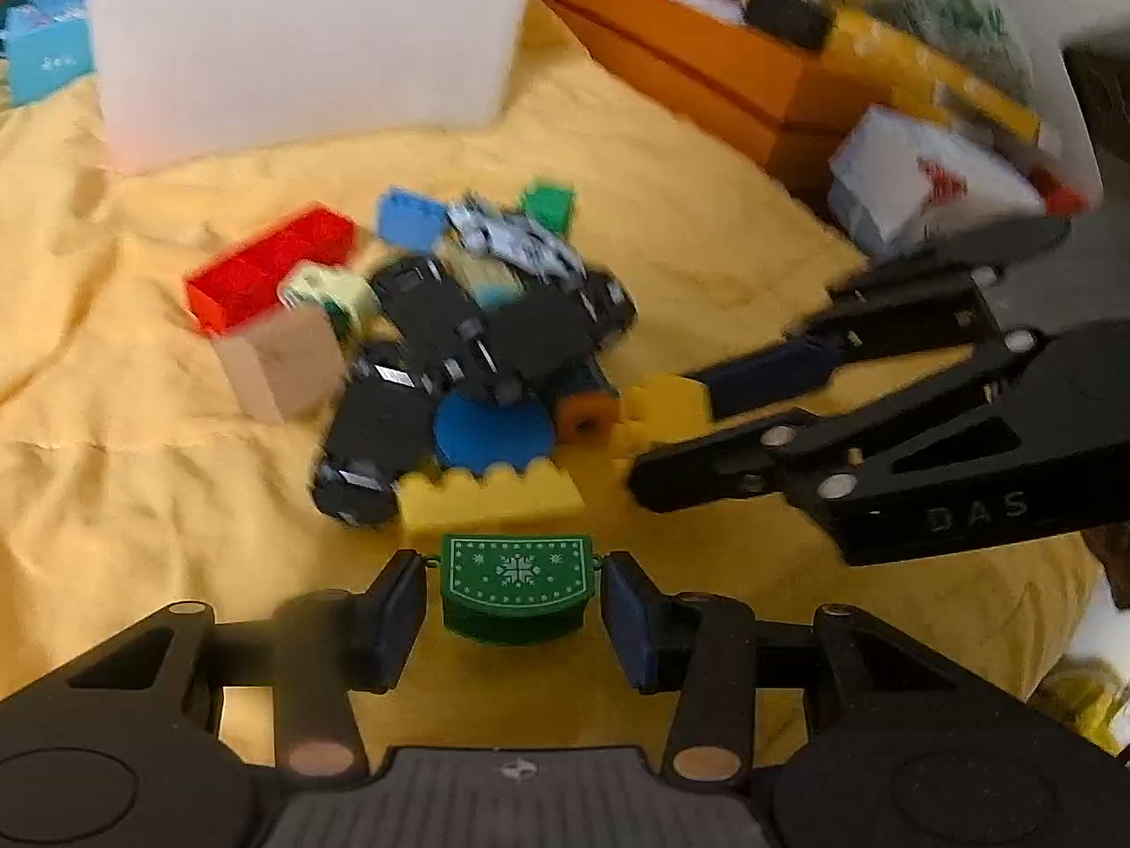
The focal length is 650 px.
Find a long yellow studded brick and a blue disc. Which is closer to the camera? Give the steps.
Long yellow studded brick: at (491, 499), depth ≈ 17.0 cm
Blue disc: at (491, 433), depth ≈ 20.3 cm
Comparison: 17.0 < 20.3
Answer: long yellow studded brick
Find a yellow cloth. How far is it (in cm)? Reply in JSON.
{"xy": [32, 411], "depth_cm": 18.2}
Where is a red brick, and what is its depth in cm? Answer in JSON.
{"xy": [268, 276], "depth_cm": 22.3}
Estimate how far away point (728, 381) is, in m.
0.181
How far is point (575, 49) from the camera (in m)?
0.482
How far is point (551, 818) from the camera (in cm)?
5.3
